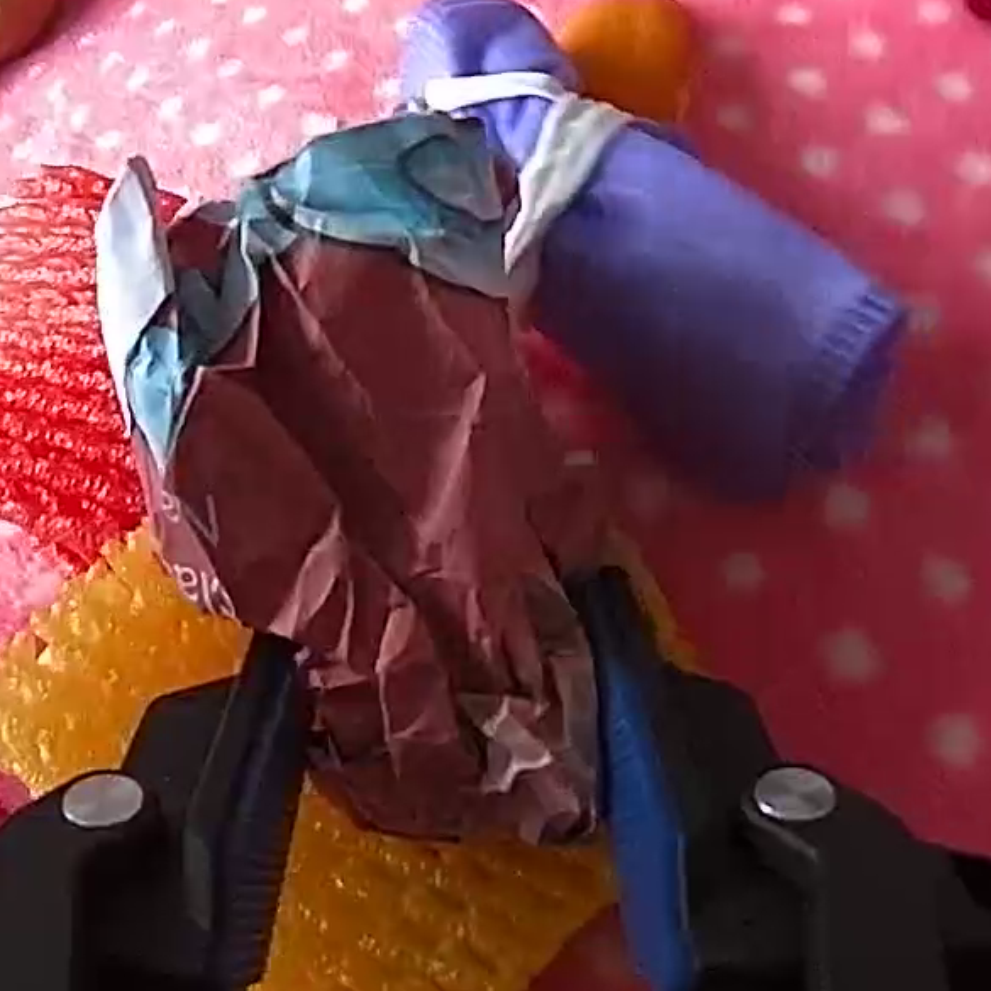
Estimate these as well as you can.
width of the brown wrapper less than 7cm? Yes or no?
Yes.
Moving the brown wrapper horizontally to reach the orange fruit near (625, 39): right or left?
Right.
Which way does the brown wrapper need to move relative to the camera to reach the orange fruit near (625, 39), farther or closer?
Farther.
